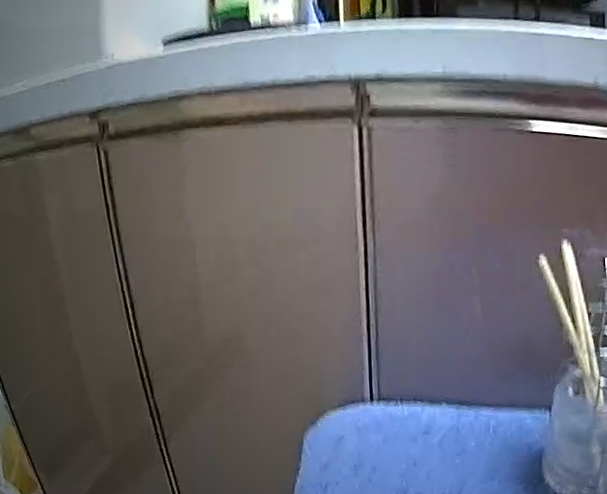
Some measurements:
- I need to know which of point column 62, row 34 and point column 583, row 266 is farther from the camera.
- point column 62, row 34
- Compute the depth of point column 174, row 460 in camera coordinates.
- 0.643m
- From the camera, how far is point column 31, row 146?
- 0.567m
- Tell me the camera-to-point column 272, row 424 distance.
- 0.583m
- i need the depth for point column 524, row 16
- 0.673m
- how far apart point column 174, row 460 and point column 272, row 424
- 0.153m
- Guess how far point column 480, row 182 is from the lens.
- 0.447m
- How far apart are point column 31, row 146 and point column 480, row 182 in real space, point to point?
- 0.450m
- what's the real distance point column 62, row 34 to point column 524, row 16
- 0.542m
